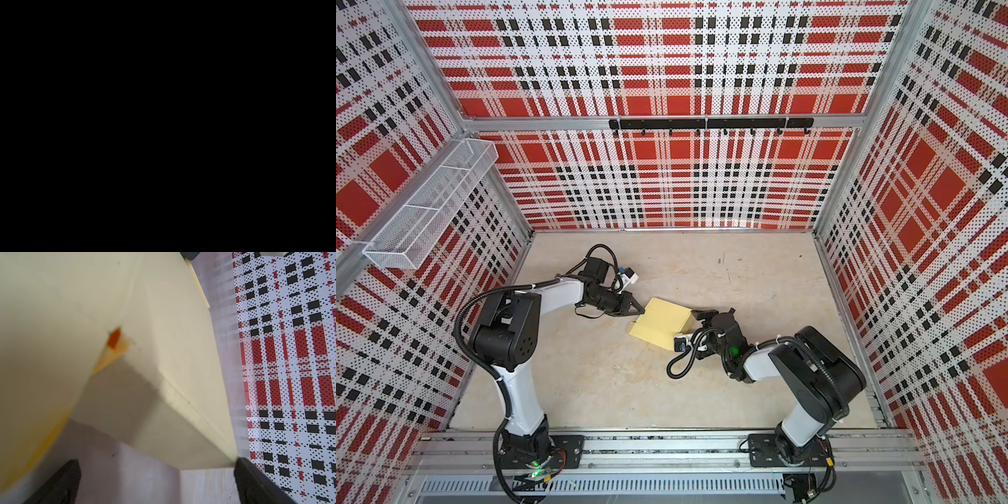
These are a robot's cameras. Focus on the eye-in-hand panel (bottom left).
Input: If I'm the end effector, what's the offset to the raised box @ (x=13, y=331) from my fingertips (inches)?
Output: left by 1.3, up by 3.0 and back by 0.8
